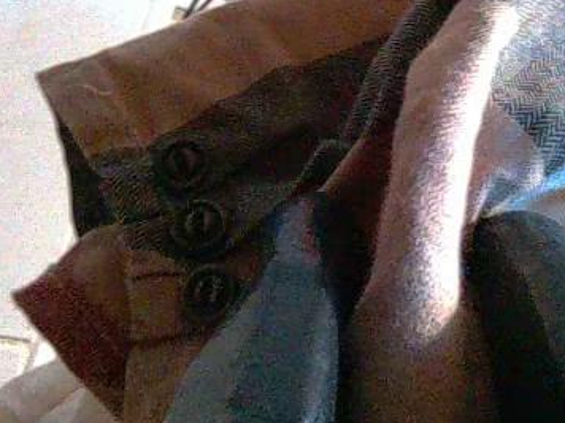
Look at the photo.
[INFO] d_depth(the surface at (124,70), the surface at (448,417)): 5.3 centimetres
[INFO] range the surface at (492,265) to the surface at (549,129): 3.0 centimetres
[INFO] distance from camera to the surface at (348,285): 7.9 centimetres
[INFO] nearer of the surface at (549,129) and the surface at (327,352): The surface at (327,352)
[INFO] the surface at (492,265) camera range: 7.9 centimetres
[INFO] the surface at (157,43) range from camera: 12.5 centimetres
